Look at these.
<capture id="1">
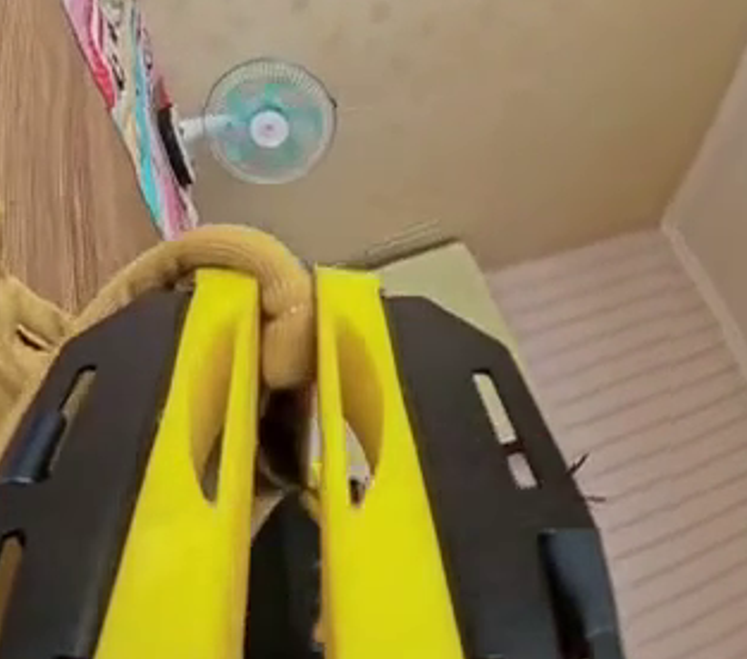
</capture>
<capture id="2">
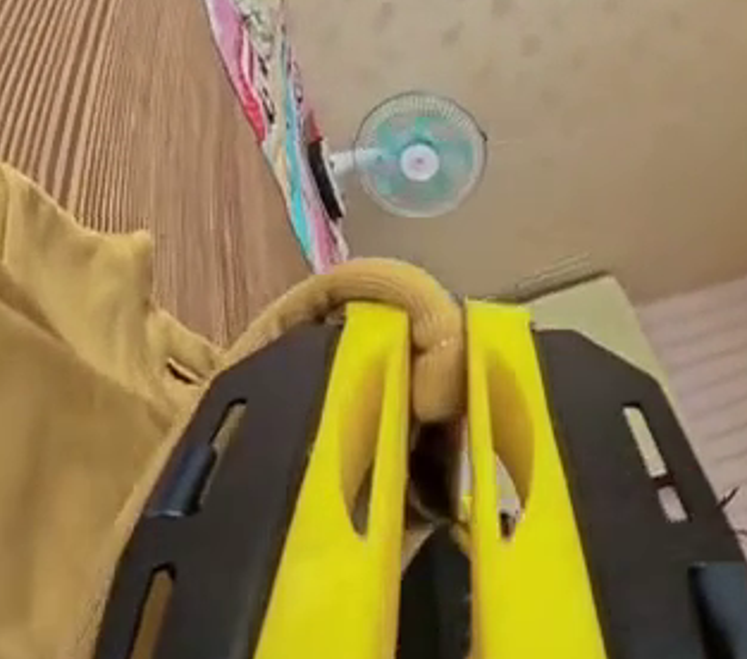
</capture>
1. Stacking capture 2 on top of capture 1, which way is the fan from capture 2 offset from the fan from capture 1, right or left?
right
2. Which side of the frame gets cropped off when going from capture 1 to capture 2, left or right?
right
